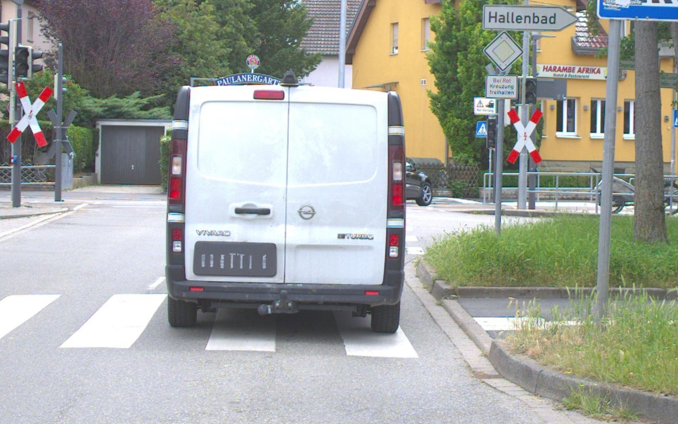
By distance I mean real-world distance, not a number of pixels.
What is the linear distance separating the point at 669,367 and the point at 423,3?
59.5 metres

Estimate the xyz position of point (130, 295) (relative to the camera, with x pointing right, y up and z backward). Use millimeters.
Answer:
(-1970, -786, -15861)

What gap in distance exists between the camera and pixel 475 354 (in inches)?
489

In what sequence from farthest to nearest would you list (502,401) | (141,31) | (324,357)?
(141,31), (324,357), (502,401)

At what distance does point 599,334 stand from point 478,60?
51933 mm

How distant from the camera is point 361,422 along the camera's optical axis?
9211 mm

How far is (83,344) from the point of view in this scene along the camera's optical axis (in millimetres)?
12213

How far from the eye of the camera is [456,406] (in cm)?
984

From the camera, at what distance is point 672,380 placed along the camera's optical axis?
951 cm

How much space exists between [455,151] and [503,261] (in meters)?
49.9

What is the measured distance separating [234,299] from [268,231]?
0.56m

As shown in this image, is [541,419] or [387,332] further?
[387,332]

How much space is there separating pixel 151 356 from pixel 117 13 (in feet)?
180

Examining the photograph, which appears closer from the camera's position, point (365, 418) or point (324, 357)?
point (365, 418)

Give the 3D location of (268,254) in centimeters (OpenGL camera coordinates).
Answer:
(-51, -31, -1227)

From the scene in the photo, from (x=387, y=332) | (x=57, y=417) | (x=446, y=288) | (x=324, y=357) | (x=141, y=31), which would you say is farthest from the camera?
(x=141, y=31)

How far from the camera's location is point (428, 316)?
14886 mm

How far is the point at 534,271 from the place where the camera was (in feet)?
53.4

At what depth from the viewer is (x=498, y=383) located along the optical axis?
430 inches

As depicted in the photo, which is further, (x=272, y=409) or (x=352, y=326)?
(x=352, y=326)

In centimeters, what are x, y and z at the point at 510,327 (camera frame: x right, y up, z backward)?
(142, -95, -1393)

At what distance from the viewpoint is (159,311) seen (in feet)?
47.4

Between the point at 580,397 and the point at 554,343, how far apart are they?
1.43m
